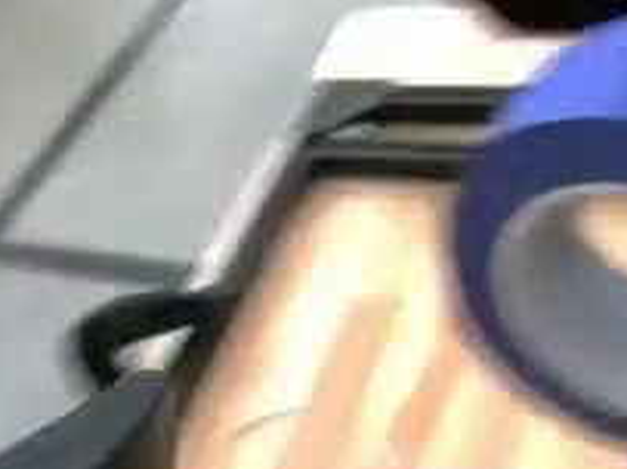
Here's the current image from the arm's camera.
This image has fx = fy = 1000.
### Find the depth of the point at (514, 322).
141 millimeters

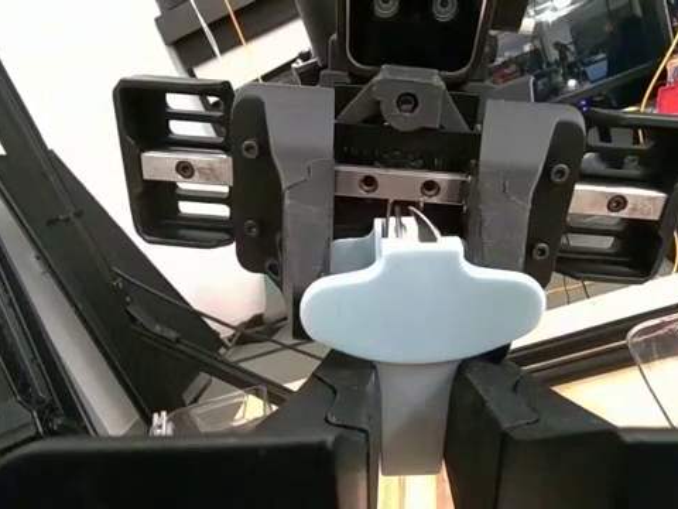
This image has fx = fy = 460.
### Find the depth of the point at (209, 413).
643 millimeters

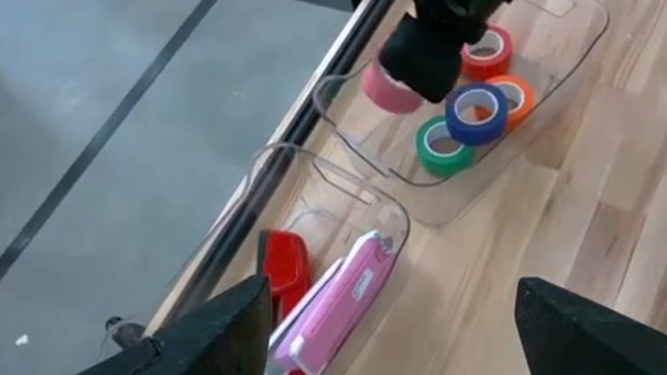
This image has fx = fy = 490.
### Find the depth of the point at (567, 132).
510 millimeters

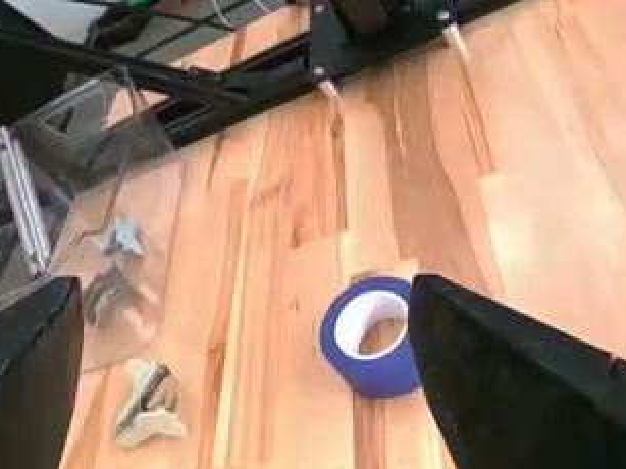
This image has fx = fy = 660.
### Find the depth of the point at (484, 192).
426 millimeters

